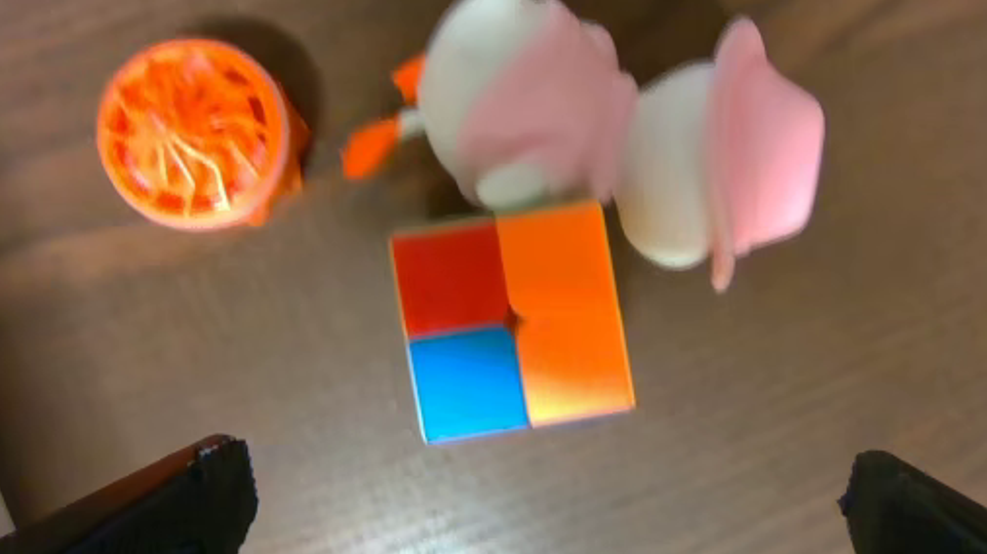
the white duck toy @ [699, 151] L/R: right
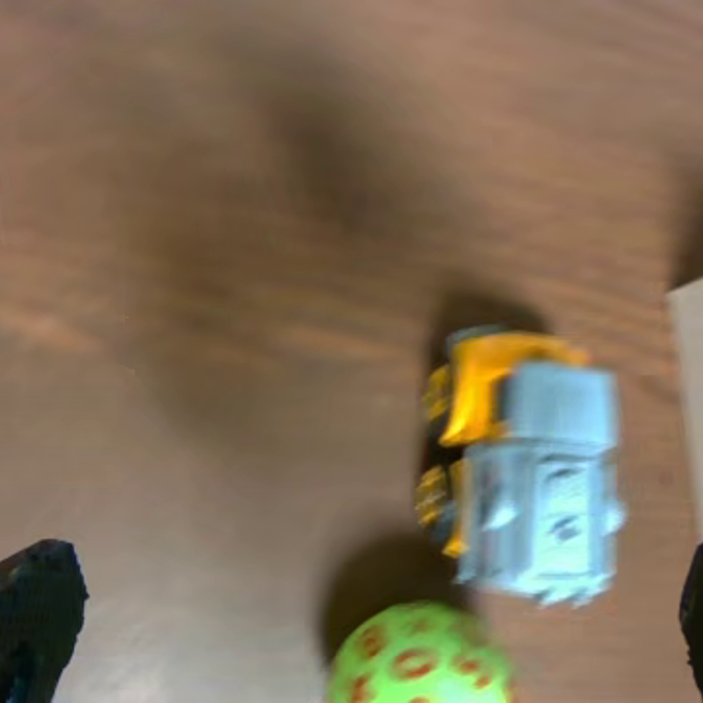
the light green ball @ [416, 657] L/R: right
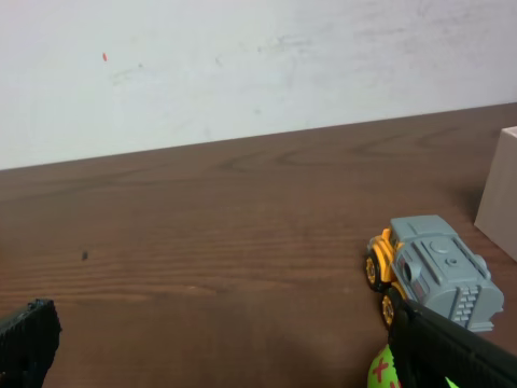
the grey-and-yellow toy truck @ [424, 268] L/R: right
